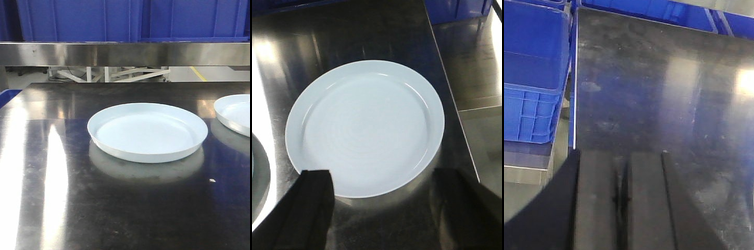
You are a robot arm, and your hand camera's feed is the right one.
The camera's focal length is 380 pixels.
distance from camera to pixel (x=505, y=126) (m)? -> Depth: 0.799 metres.
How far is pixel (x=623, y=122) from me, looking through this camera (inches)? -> I'd estimate 15.8 inches.
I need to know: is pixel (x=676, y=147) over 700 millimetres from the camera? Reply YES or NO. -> NO
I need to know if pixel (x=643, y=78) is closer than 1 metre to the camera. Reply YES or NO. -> YES
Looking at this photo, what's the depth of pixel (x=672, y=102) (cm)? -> Its depth is about 44.5 centimetres.
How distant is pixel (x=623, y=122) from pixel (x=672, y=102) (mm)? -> Looks like 76 millimetres.
